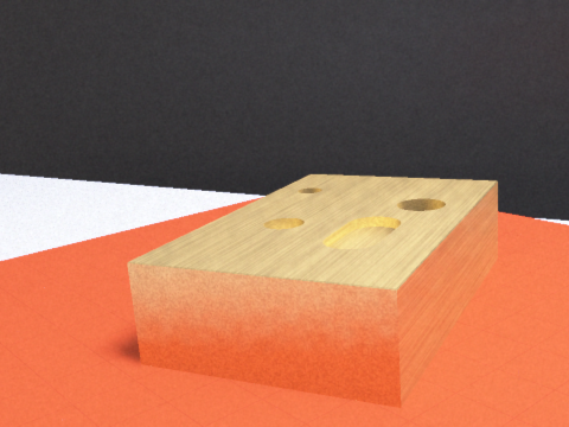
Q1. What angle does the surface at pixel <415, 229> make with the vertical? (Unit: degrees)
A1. 90

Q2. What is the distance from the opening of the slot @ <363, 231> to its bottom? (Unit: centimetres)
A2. 0.5

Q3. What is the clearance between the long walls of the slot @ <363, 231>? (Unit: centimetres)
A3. 2.6

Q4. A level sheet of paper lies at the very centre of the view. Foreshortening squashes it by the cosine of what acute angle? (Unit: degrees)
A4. 75

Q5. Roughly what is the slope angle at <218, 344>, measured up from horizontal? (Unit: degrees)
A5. 90

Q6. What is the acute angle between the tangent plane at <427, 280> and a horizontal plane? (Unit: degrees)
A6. 90

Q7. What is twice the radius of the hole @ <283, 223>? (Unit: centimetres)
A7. 2.0

